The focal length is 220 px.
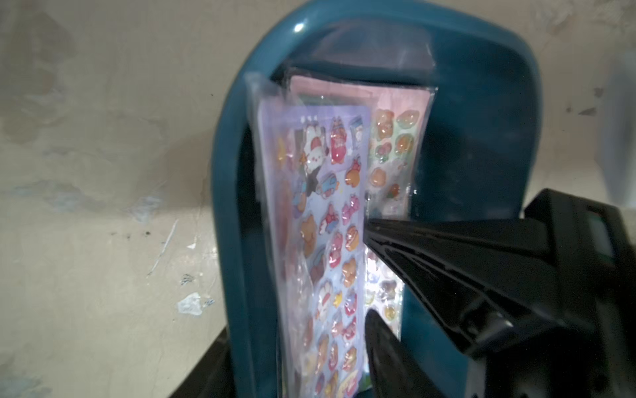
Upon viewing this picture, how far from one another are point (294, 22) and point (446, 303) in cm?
13.8

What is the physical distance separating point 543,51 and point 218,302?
307 mm

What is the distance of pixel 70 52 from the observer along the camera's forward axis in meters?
0.105

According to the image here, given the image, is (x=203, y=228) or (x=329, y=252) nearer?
(x=329, y=252)

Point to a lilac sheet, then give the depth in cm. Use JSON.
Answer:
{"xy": [331, 207], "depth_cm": 11.3}

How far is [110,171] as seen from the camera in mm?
121

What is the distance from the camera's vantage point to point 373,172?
0.128 m

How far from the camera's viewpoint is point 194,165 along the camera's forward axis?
0.131 m

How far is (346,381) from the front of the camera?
0.486 feet

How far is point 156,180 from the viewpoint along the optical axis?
0.128 m

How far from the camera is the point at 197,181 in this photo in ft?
0.440

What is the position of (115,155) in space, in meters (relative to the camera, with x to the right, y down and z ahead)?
(-0.104, -0.019, 0.120)

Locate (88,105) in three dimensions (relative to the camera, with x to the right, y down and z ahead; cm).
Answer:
(-11.0, -4.1, 11.1)

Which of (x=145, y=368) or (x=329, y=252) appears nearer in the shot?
(x=329, y=252)

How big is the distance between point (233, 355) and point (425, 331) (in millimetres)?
155

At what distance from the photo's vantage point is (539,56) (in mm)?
176

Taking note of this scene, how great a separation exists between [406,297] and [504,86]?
0.457 ft

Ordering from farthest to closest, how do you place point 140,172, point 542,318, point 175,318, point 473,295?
point 175,318 → point 140,172 → point 473,295 → point 542,318
